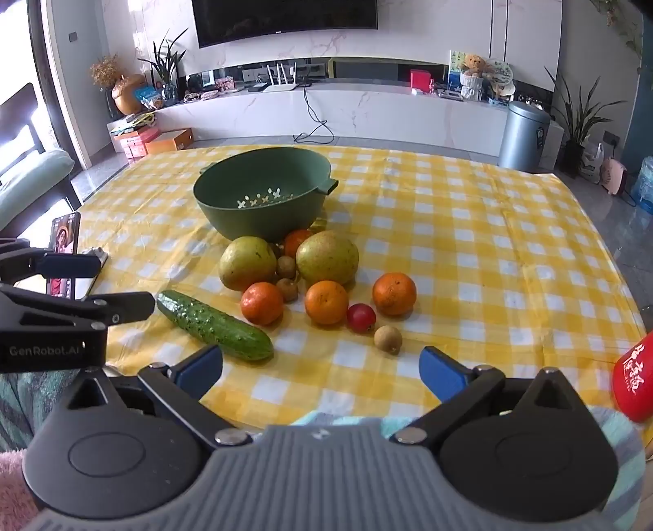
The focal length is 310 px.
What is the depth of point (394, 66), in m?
1.573
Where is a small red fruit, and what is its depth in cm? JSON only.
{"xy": [361, 317], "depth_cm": 30.1}
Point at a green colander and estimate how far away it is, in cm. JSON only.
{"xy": [268, 192], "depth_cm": 50.7}
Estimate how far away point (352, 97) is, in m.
1.541
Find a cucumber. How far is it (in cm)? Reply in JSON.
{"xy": [236, 338], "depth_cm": 27.6}
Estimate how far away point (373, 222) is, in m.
0.441
